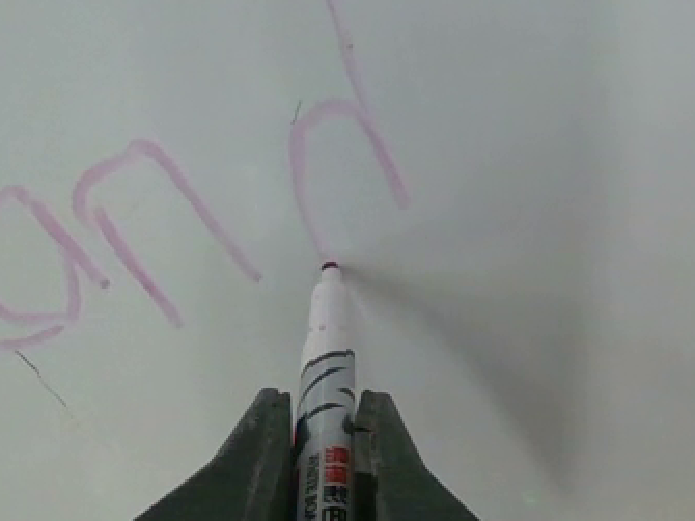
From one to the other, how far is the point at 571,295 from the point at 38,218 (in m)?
0.11

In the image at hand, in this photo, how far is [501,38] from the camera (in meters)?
0.16

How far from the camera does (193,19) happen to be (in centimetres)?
16.8

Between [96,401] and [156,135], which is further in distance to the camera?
[96,401]

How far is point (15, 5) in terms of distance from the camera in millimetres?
168

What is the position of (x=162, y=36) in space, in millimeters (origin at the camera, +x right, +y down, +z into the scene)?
(-34, -42, 169)

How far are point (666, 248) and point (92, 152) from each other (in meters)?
0.12

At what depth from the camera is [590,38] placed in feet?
0.53

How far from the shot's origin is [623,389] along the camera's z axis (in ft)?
0.59

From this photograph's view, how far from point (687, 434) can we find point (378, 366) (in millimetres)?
73

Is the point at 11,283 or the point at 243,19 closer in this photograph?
the point at 243,19

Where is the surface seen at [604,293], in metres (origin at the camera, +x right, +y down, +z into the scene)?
(0.050, 0.006, 0.170)

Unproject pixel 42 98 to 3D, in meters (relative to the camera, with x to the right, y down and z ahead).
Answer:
(-0.060, -0.032, 0.177)

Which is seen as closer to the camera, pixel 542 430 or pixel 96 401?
pixel 542 430

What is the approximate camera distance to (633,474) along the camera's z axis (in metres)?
0.19

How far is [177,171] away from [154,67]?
2.2 centimetres

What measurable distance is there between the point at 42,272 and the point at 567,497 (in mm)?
127

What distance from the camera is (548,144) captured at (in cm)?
17.2

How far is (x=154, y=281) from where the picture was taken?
0.646 feet

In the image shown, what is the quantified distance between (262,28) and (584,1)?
0.06 m

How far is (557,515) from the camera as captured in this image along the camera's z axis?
0.20m
